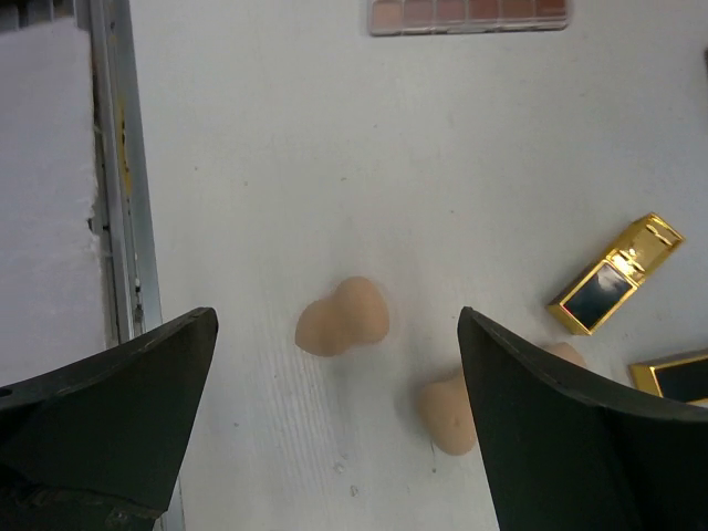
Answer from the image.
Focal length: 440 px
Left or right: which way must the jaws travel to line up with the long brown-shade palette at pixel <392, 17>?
Right.
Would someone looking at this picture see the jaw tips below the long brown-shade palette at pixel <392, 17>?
Yes.
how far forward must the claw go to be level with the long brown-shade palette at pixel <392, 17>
Approx. 0.235 metres.
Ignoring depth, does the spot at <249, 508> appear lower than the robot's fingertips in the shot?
Yes.
